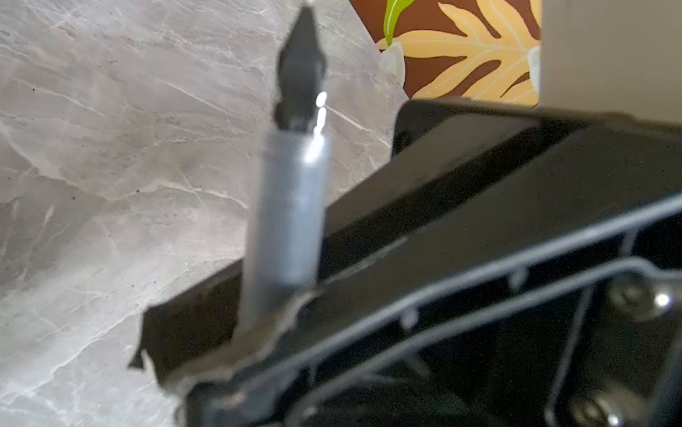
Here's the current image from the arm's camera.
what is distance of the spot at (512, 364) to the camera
Around 81mm.
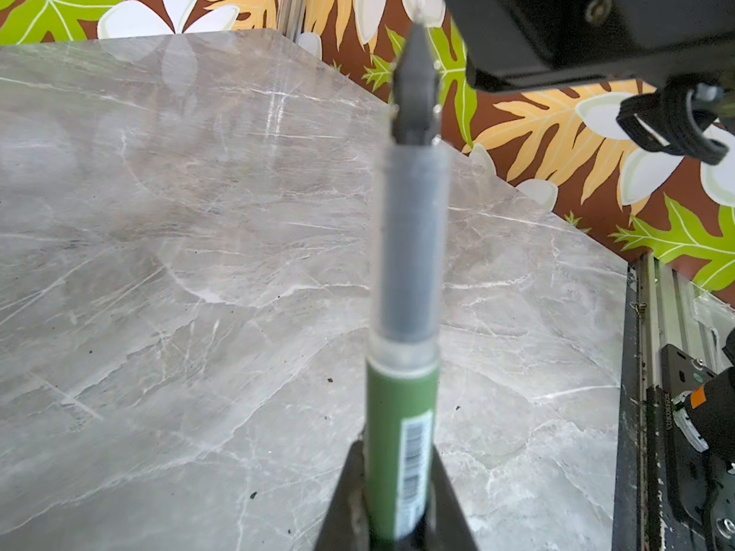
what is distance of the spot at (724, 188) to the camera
Around 505mm.
